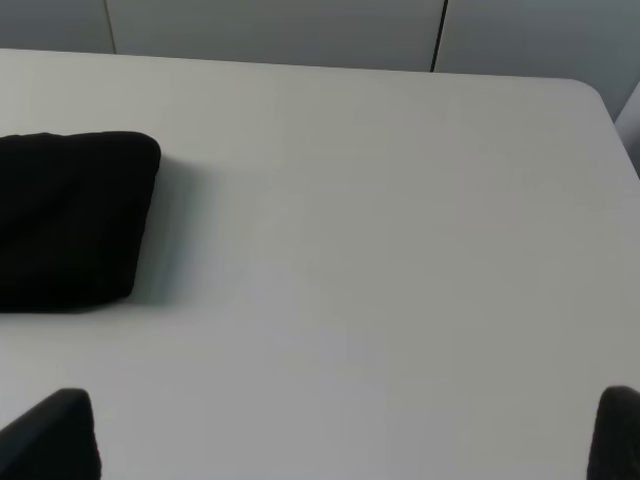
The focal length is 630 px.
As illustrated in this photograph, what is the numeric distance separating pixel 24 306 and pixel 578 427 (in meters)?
0.37

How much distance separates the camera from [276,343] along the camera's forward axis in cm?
43.1

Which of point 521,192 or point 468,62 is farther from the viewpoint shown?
point 468,62

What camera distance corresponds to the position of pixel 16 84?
0.61 m

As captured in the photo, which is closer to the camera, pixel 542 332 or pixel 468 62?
pixel 542 332

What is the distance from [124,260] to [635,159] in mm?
604

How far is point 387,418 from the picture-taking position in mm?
397

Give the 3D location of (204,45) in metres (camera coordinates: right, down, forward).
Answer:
(-0.138, -0.230, 0.760)

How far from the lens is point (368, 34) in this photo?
2.444 feet

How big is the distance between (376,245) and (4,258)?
0.27m

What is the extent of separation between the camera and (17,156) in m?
0.52

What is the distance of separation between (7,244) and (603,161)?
49.8cm

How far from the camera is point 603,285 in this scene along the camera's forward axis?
0.48m

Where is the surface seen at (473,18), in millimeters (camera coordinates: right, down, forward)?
(174, -250, 727)

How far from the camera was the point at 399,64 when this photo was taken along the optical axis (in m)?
0.77

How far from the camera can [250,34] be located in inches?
29.44

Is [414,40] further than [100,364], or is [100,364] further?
[414,40]

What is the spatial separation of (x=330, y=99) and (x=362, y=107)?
32 mm

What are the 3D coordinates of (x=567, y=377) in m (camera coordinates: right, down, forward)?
(0.164, 0.091, 0.423)

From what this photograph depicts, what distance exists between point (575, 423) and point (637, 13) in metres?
0.52

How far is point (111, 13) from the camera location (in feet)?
2.40
